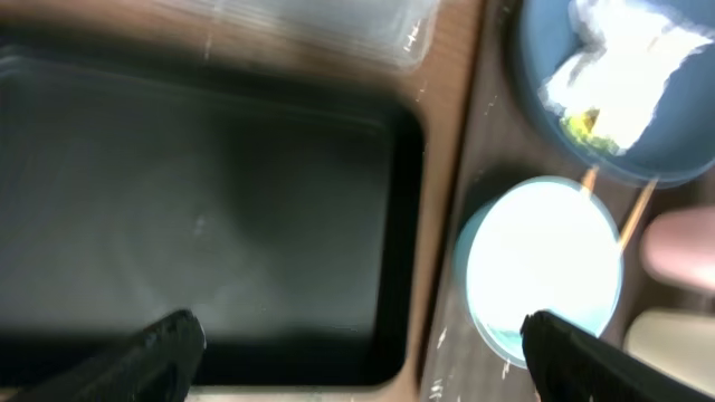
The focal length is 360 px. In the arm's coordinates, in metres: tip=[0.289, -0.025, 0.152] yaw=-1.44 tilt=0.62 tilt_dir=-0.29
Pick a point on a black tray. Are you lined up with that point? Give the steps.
Black tray: pixel (201, 201)
Going straight down, the gripper lands at: (294, 273)
Gap right in the picture ≈ -0.060 m
Gap up in the picture ≈ 0.046 m
Picture right, in the arm's axes = (cos(yaw), sin(yaw)) = (cos(-1.44), sin(-1.44)) = (0.130, -0.991)
Picture up, in the arm's axes = (-sin(yaw), cos(yaw)) = (0.991, 0.130)
Move = gap right * picture right + gap up * picture up = -0.060 * (0.130, -0.991) + 0.046 * (0.991, 0.130) = (0.038, 0.065) m
Goal = tip + move = (0.289, -0.025) + (0.038, 0.065) = (0.327, 0.040) m
Distance to move = sqrt(0.038^2 + 0.065^2) = 0.075 m
Lined up (within 0.02 m)? 0.075 >= 0.02, so no
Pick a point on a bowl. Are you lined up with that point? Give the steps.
Bowl: pixel (545, 262)
Going straight down, the gripper lands at: (294, 273)
Gap right in the picture ≈ 0.198 m
Gap up in the picture ≈ 0.006 m
Picture right, in the arm's axes = (cos(yaw), sin(yaw)) = (cos(-1.44), sin(-1.44)) = (0.130, -0.991)
Picture up, in the arm's axes = (-sin(yaw), cos(yaw)) = (0.991, 0.130)
Move = gap right * picture right + gap up * picture up = 0.198 * (0.130, -0.991) + 0.006 * (0.991, 0.130) = (0.032, -0.195) m
Goal = tip + move = (0.289, -0.025) + (0.032, -0.195) = (0.321, -0.220) m
Distance to move = sqrt(0.032^2 + (-0.195)^2) = 0.198 m
Lined up (within 0.02 m)? 0.198 >= 0.02, so no
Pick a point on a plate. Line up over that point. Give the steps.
Plate: pixel (536, 112)
Going straight down, the gripper lands at: (294, 273)
Gap right in the picture ≈ 0.171 m
Gap up in the picture ≈ 0.119 m
Picture right, in the arm's axes = (cos(yaw), sin(yaw)) = (cos(-1.44), sin(-1.44)) = (0.130, -0.991)
Picture up, in the arm's axes = (-sin(yaw), cos(yaw)) = (0.991, 0.130)
Move = gap right * picture right + gap up * picture up = 0.171 * (0.130, -0.991) + 0.119 * (0.991, 0.130) = (0.140, -0.154) m
Goal = tip + move = (0.289, -0.025) + (0.140, -0.154) = (0.429, -0.179) m
Distance to move = sqrt(0.140^2 + (-0.154)^2) = 0.208 m
Already lined up (within 0.02 m)? 0.208 >= 0.02, so no
